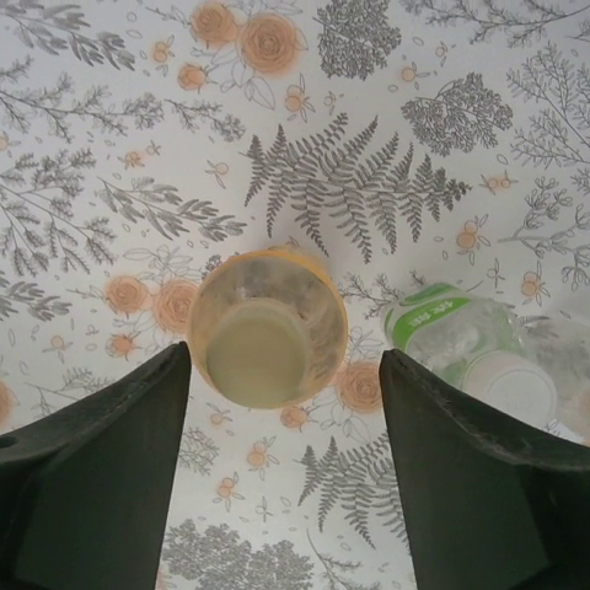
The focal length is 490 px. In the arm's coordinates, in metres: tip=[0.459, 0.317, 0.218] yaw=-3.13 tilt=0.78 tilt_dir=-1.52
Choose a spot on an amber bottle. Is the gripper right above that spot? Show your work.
Amber bottle: at (271, 327)
Where the gripper would land: (285, 348)
Error right in the picture: about -0.005 m
Error up in the picture: about 0.007 m
Picture right, in the arm's axes = (cos(yaw), sin(yaw)) = (cos(-3.13), sin(-3.13)) = (-1.000, -0.012)
Picture up, in the arm's axes = (-sin(yaw), cos(yaw)) = (0.012, -1.000)
Move = error right * picture right + error up * picture up = -0.005 * (-1.000, -0.012) + 0.007 * (0.012, -1.000) = (0.005, -0.007) m
New position = tip + move = (0.459, 0.317) + (0.005, -0.007) = (0.464, 0.310) m
Length of the move = sqrt(0.005^2 + (-0.007)^2) = 0.009 m
Lined up (within 0.02 m)? 0.009 < 0.02, so yes
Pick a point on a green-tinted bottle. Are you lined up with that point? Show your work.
Green-tinted bottle: at (441, 331)
Where the gripper would land: (285, 348)
Error right in the picture: about 0.075 m
Error up in the picture: about -0.009 m, ignoring height (the point only appears above the landing spot because of the viewpoint)
Picture right, in the arm's axes = (cos(yaw), sin(yaw)) = (cos(-3.13), sin(-3.13)) = (-1.000, -0.012)
Picture up, in the arm's axes = (-sin(yaw), cos(yaw)) = (0.012, -1.000)
Move = error right * picture right + error up * picture up = 0.075 * (-1.000, -0.012) + (-0.009) * (0.012, -1.000) = (-0.075, 0.008) m
New position = tip + move = (0.459, 0.317) + (-0.075, 0.008) = (0.384, 0.325) m
Length of the move = sqrt((-0.075)^2 + 0.008^2) = 0.075 m
Lined up (within 0.02 m)? 0.075 >= 0.02, so no
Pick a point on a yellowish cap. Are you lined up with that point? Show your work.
Yellowish cap: at (259, 353)
Where the gripper would land: (285, 348)
Error right in the picture: about -0.009 m
Error up in the picture: about -0.002 m
Picture right, in the arm's axes = (cos(yaw), sin(yaw)) = (cos(-3.13), sin(-3.13)) = (-1.000, -0.012)
Picture up, in the arm's axes = (-sin(yaw), cos(yaw)) = (0.012, -1.000)
Move = error right * picture right + error up * picture up = -0.009 * (-1.000, -0.012) + (-0.002) * (0.012, -1.000) = (0.009, 0.002) m
New position = tip + move = (0.459, 0.317) + (0.009, 0.002) = (0.468, 0.319) m
Length of the move = sqrt(0.009^2 + 0.002^2) = 0.009 m
Lined up (within 0.02 m)? 0.009 < 0.02, so yes
